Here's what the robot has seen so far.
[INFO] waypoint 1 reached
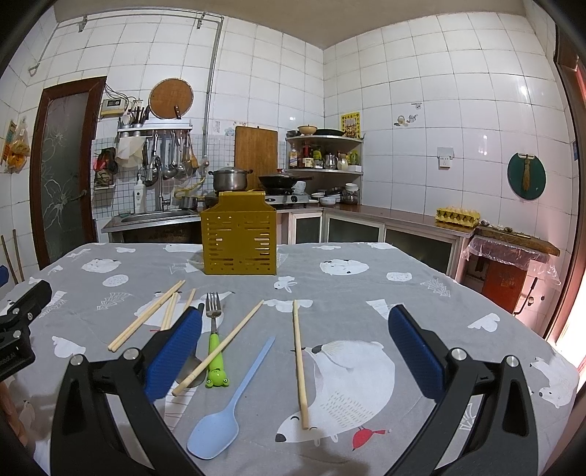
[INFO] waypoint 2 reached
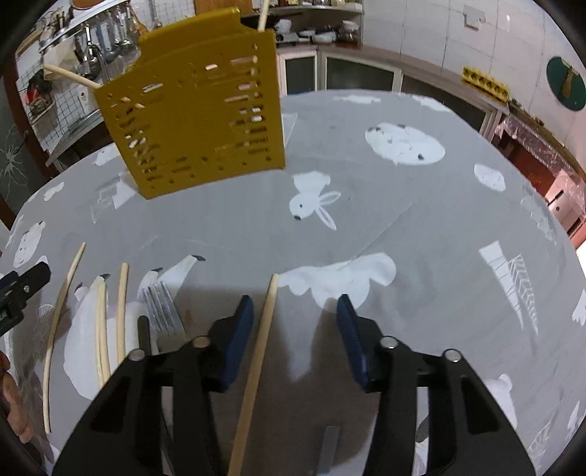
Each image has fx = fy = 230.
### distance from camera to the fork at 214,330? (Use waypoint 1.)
The photo places the fork at 214,330 at a depth of 26.1 cm.

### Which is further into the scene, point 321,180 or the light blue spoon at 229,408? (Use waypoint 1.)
Between the light blue spoon at 229,408 and point 321,180, the one that lies farther from the camera is point 321,180.

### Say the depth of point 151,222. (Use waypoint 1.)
The camera depth at point 151,222 is 99.7 cm.

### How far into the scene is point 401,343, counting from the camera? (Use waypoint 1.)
The camera sees point 401,343 at a depth of 8.7 cm.

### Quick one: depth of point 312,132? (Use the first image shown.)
Point 312,132 sits 190.4 cm from the camera.

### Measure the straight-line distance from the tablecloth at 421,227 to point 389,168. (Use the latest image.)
The distance of the tablecloth at 421,227 from point 389,168 is about 7.3 cm.

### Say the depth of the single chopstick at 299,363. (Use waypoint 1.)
Along the camera's viewing axis, the single chopstick at 299,363 is 21.0 cm out.

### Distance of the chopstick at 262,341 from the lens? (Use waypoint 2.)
The camera depth at the chopstick at 262,341 is 11.6 cm.

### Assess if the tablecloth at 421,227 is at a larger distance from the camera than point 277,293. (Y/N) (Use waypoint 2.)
Y

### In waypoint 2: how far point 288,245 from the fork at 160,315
The straight-line distance between point 288,245 and the fork at 160,315 is 10.0 cm.

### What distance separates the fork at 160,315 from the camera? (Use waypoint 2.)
From the lens, the fork at 160,315 is about 12.4 cm away.

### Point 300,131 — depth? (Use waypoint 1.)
The distance between the lens and point 300,131 is 192.9 cm.

